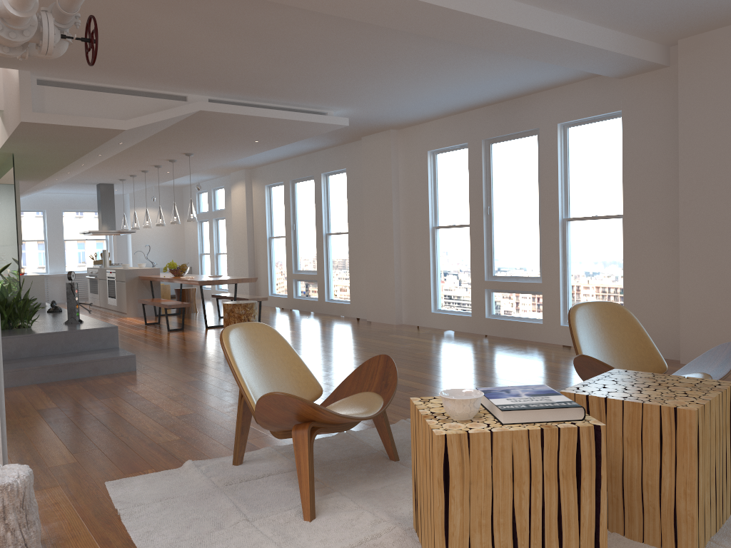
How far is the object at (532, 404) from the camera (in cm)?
221.6
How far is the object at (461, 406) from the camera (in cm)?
214.8
